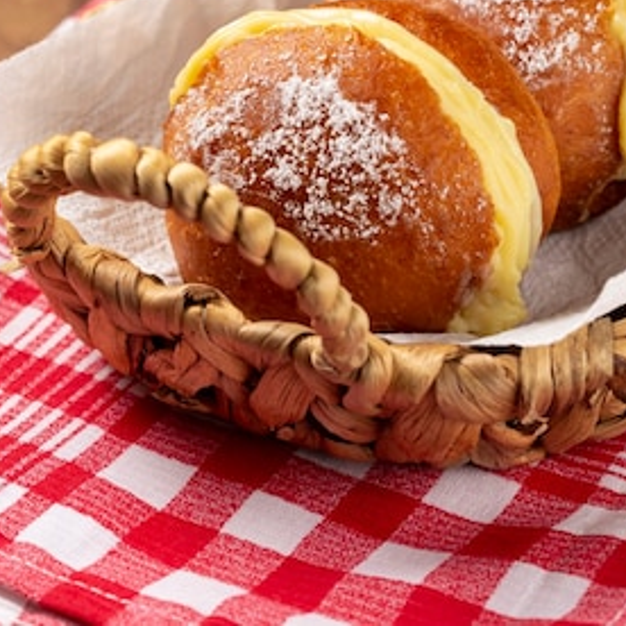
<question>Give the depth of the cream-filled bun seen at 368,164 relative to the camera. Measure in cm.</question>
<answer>About 74.9 centimeters from the camera.</answer>
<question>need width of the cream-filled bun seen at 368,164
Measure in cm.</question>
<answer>Just about 9.3 centimeters.</answer>
